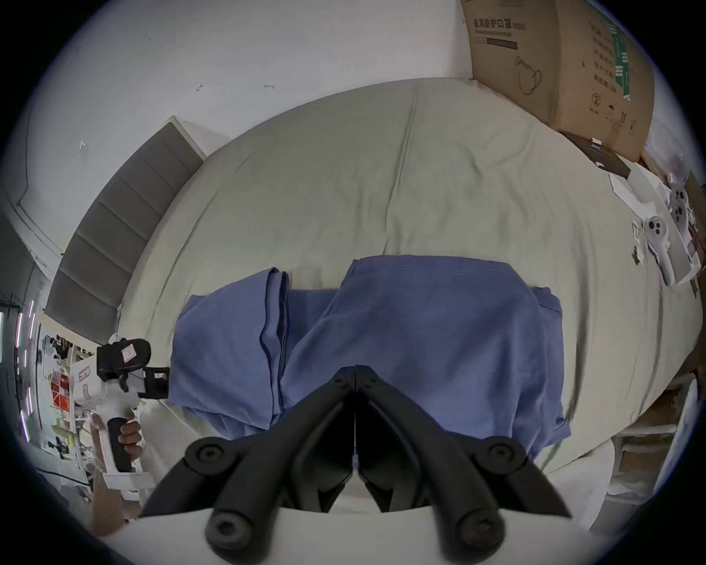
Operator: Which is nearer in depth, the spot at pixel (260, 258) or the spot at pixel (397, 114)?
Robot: The spot at pixel (260, 258).
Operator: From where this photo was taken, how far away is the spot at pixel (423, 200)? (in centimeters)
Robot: ~23.7 cm.
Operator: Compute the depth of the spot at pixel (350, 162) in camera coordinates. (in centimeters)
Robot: ~32.1 cm.
